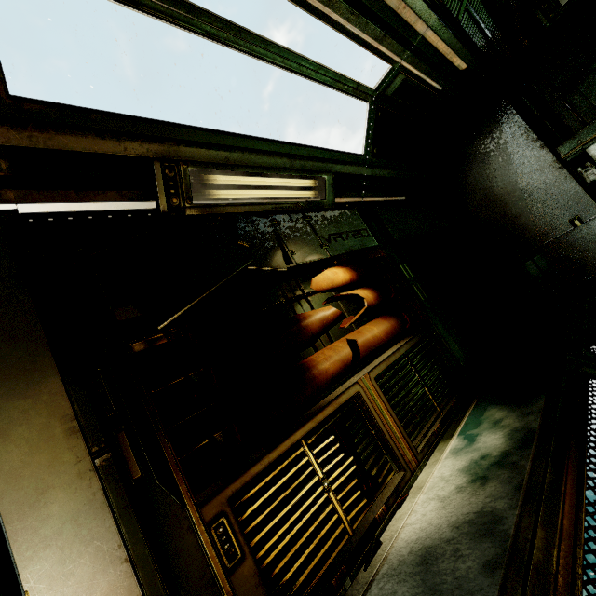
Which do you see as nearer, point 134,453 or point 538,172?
point 134,453

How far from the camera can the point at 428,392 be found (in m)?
3.01

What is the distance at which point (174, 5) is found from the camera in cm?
192

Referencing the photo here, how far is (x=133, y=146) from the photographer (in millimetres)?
1988

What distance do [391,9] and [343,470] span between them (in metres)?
4.02

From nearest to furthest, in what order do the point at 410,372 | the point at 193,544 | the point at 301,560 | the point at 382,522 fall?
the point at 193,544 < the point at 301,560 < the point at 382,522 < the point at 410,372

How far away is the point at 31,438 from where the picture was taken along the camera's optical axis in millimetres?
1239

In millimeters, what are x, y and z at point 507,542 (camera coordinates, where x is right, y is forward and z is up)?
(1029, 1460, -1198)

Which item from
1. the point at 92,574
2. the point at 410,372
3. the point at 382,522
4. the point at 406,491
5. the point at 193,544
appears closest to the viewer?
the point at 92,574

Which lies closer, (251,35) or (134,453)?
(134,453)

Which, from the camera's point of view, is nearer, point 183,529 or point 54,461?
point 54,461

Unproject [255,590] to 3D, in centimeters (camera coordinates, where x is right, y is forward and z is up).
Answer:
(-21, 148, -145)

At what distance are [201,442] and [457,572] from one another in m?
1.45

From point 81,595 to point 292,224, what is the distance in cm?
280

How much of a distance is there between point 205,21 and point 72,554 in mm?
3082

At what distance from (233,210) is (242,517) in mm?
2203

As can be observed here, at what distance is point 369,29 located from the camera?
2.81m

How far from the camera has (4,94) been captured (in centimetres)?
152

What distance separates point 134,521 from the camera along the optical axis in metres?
1.28

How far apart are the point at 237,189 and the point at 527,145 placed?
228 inches

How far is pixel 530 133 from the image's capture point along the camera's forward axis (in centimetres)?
539

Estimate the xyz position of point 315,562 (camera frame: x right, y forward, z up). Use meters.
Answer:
(0.10, 1.75, -1.56)

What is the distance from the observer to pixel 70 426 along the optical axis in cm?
131
